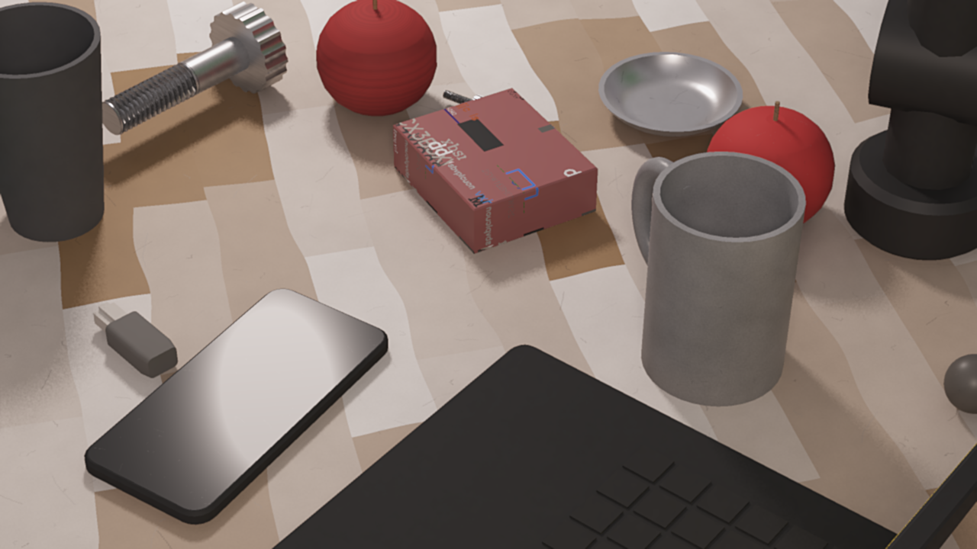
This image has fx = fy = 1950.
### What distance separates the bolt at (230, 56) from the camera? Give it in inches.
41.4

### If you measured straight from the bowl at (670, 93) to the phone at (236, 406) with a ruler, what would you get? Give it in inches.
13.2

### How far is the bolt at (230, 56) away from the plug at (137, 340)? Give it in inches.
8.5

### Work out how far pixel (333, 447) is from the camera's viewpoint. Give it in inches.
33.8

